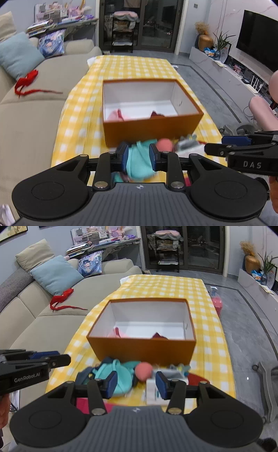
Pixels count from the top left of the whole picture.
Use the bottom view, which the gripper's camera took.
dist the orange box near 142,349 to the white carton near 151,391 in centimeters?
10.9
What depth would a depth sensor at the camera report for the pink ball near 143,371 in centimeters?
33.2
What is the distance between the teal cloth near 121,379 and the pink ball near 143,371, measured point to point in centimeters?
6.1
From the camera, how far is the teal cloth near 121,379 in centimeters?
33.4
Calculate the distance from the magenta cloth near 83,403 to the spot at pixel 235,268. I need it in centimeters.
301.3
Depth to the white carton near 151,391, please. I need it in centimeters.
29.7
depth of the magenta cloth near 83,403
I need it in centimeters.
21.5
